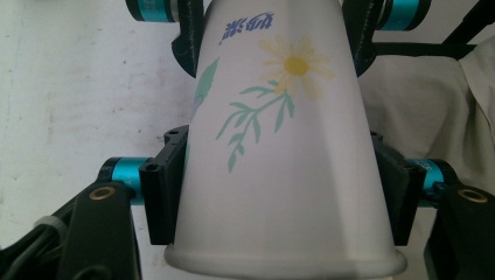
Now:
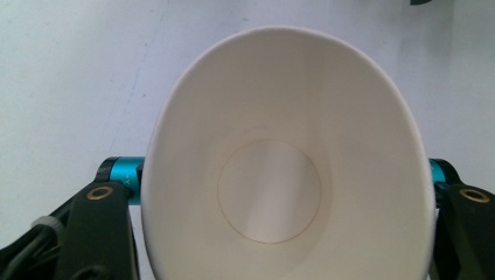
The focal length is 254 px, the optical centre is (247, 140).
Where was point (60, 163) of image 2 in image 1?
out of view
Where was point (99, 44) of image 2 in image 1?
out of view
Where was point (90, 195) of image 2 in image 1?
on the gripper
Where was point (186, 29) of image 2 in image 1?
[46, 47]
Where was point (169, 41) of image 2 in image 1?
[33, 61]
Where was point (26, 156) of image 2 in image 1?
out of view
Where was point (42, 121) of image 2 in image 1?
out of view
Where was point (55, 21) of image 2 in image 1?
out of view
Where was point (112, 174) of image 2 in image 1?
on the gripper
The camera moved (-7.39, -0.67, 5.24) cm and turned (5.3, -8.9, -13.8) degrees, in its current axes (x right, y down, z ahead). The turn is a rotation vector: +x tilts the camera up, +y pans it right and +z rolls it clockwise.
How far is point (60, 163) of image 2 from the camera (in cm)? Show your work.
In image 1: out of view, so can't triangulate
Depth: about 18.5 cm
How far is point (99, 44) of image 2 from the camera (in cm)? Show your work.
In image 1: out of view, so can't triangulate
Depth: about 22.1 cm
